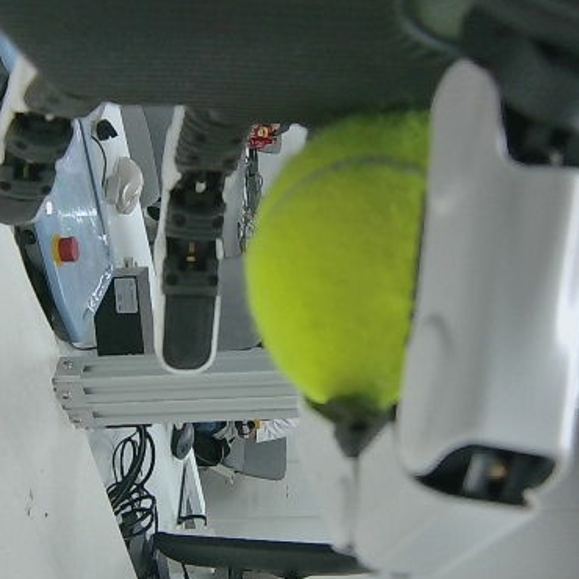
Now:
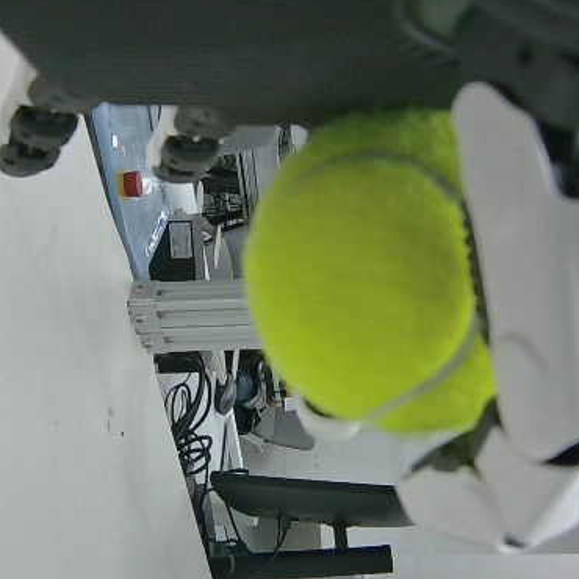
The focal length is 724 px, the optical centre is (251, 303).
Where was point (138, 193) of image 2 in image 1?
[74, 258]
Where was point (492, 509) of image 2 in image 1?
on the gripper
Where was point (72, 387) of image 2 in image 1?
out of view
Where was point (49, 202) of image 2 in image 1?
out of view
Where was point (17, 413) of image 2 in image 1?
out of view
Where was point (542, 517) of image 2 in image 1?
on the gripper
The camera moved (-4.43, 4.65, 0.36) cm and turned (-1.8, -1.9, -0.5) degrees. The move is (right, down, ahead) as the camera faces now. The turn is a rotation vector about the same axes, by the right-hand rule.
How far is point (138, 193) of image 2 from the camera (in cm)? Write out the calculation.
Match in image 1: (74, 258)
Lens distortion: small
Without the rotation = (74, 258) rotated by (1.8, 1.9, 0.5) degrees = (99, 234)
Shift in y = 234 - 193 = 41 px
Pixels from centre = 234 - 303 = -69 px
Depth = (focal length * move down - pixels from centre * move ahead) / shift = (724 * 4.65 - (-69) * 0.36) / 41 = (3366.6 - (-24.84)) / 41 = 3391.44 / 41 = 82.7 cm
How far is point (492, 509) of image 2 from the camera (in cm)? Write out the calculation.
Match in image 1: it moves with the camera, so can't triangulate
Depth ≈ 9.9 cm
